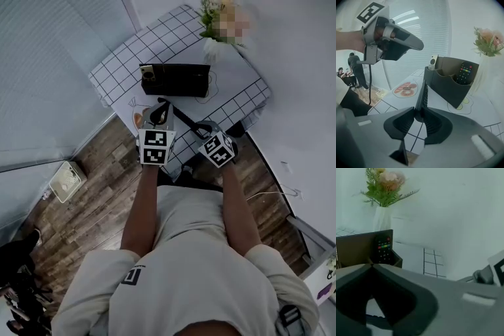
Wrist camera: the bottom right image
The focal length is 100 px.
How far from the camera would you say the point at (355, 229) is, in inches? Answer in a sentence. The z-distance from the camera to the point at (355, 229) is 20.9 in.
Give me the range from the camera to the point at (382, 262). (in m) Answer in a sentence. The distance between the lens and the point at (382, 262) is 0.266 m.
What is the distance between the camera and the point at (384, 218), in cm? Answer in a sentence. The camera is separated from the point at (384, 218) by 32.0 cm.
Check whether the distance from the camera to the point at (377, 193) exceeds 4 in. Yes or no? yes
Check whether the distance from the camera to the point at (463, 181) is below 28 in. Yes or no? yes
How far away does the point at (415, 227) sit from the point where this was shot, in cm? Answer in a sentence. The range from the camera to the point at (415, 227) is 53.1 cm.
